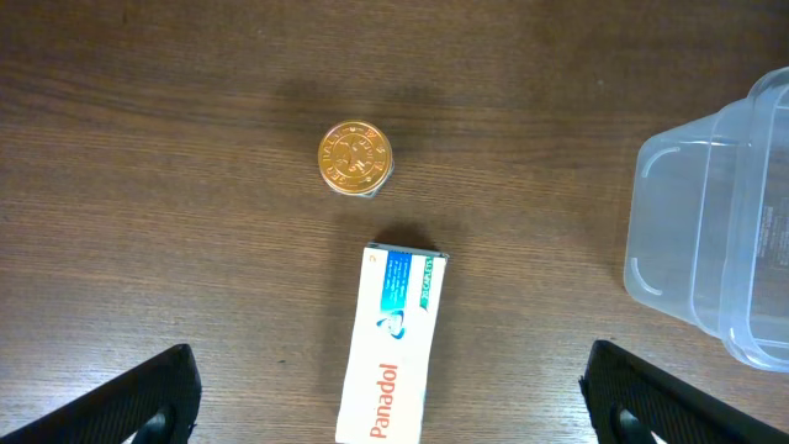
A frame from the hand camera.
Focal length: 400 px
> L/R offset to the container at (708, 239) from the tips in cm?
The lateral shift required before the jaws line up with the container at (708, 239) is 16.3 cm right.
> In this image, how far are the gripper's fingertips from the gold-lidded small jar at (354, 149) in cm?
The distance from the fingertips to the gold-lidded small jar at (354, 149) is 14.0 cm.
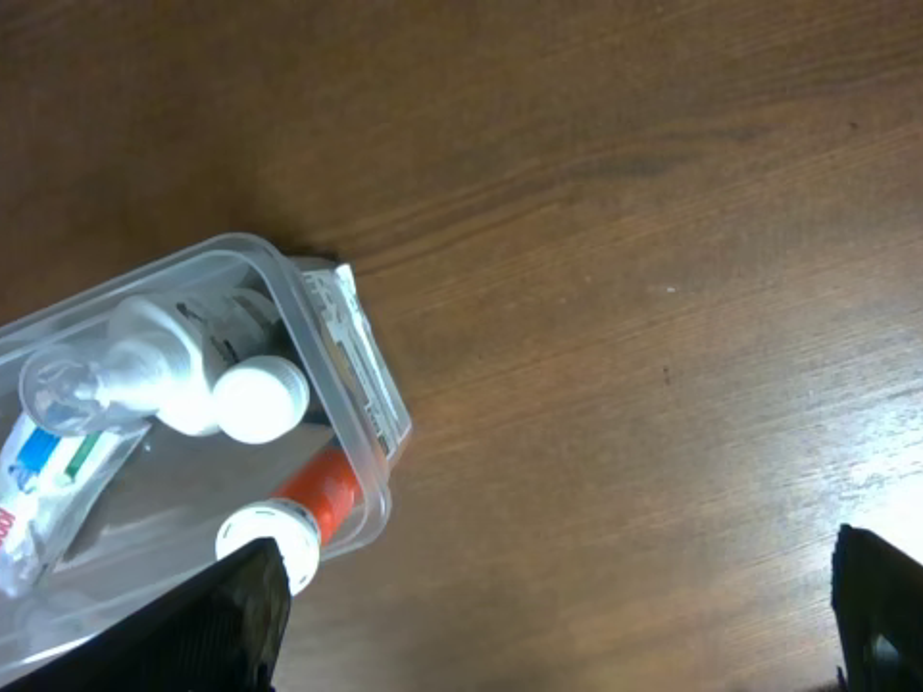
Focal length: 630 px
> L/R offset to the container at (187, 479) from the tips in cm?
The lateral shift required before the jaws line up with the container at (187, 479) is 20.1 cm left.
> In this image, how far are the gripper's fingertips from the white bottle at (99, 385) in cm?
The distance from the fingertips to the white bottle at (99, 385) is 19.4 cm.
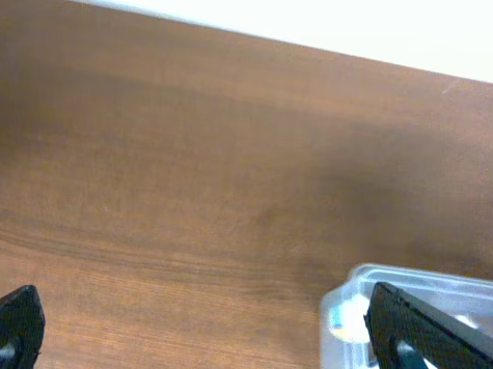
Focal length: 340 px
> L/R offset to the container at (446, 290) from the tips in cm?
The lateral shift required before the jaws line up with the container at (446, 290) is 23.0 cm right.
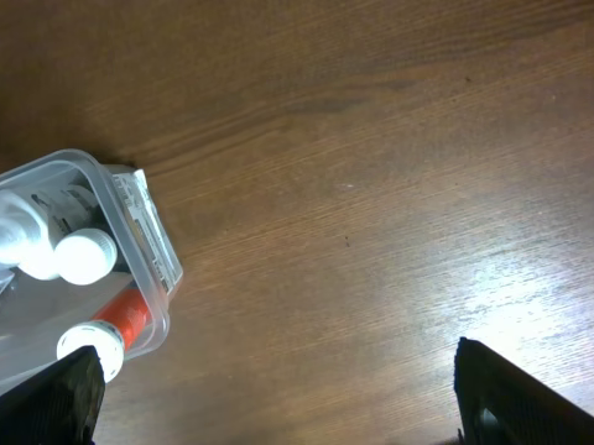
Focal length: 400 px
> L/R offset to the container at (38, 308) from the tips in cm?
The lateral shift required before the jaws line up with the container at (38, 308) is 20.1 cm left.
